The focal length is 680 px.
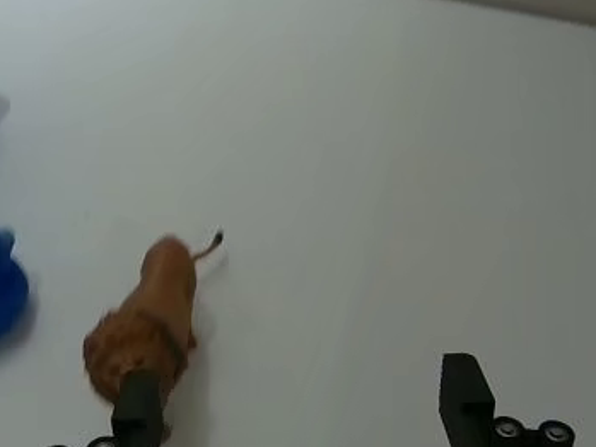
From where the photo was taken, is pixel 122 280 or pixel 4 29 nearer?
pixel 122 280

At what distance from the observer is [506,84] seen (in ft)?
1.472

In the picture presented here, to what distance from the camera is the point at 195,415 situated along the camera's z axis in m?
0.275

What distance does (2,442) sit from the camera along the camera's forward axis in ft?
0.848

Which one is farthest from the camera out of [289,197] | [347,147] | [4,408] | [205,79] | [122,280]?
[205,79]

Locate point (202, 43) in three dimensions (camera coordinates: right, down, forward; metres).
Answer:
(-0.065, -0.123, 0.454)

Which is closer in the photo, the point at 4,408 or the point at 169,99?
the point at 4,408

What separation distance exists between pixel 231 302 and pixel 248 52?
0.206 metres

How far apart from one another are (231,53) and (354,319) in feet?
0.722

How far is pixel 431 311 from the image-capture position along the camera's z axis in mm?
323

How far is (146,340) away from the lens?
0.237 metres

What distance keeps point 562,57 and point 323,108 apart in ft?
0.605

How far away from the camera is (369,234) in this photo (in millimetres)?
351

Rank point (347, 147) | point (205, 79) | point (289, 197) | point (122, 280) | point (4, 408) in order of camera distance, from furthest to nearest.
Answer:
point (205, 79), point (347, 147), point (289, 197), point (122, 280), point (4, 408)

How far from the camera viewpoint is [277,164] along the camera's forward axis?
381 millimetres

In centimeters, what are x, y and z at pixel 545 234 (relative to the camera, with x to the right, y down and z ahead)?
(13.2, 0.6, 36.2)

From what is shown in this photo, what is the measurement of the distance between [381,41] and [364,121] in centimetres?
9.2

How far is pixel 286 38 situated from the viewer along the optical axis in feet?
1.534

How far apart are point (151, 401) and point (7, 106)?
29.0 cm

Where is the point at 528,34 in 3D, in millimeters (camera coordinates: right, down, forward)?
(168, -138, 491)

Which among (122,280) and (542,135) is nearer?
(122,280)

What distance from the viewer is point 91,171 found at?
36.3 centimetres

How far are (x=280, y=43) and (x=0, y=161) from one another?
0.663 ft
